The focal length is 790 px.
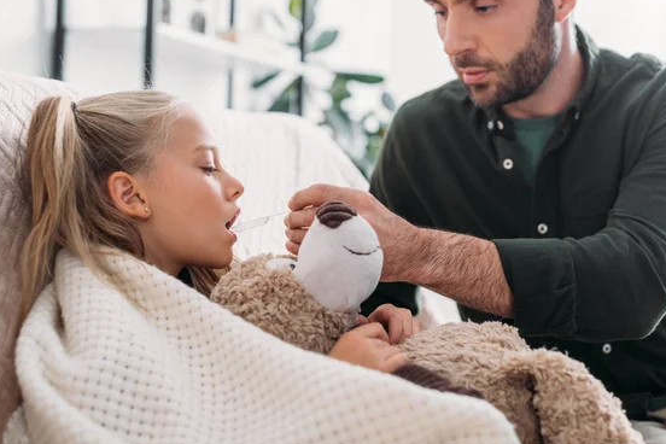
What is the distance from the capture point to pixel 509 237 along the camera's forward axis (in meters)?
1.56

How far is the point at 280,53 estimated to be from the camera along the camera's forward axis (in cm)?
276

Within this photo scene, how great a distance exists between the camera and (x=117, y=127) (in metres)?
1.10

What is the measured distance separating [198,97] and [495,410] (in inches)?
89.0

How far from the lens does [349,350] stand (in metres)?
0.85

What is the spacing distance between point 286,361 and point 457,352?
186 mm

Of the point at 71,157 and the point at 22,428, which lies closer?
the point at 22,428

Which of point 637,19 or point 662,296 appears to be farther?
point 637,19

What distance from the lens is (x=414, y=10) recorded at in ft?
11.9

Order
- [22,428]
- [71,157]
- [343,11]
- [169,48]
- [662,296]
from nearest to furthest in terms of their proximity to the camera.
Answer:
[22,428] < [71,157] < [662,296] < [169,48] < [343,11]

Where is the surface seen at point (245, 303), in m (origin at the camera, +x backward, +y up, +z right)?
(-0.87, -0.09, -0.10)

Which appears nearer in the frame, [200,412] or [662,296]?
[200,412]

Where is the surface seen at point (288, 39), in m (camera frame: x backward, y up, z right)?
(-3.19, 0.74, -0.18)

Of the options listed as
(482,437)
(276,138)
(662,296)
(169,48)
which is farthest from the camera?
(169,48)

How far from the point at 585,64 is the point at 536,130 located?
0.61 feet

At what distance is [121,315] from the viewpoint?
84cm

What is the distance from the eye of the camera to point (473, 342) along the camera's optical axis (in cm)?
87

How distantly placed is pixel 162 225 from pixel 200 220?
0.17 feet

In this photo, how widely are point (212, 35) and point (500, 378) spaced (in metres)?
2.03

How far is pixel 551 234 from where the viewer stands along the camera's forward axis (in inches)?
59.0

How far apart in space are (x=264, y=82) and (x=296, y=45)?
9.9 inches

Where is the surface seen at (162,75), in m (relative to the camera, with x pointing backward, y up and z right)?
(-2.52, 0.47, -0.54)

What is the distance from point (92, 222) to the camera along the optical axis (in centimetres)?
103
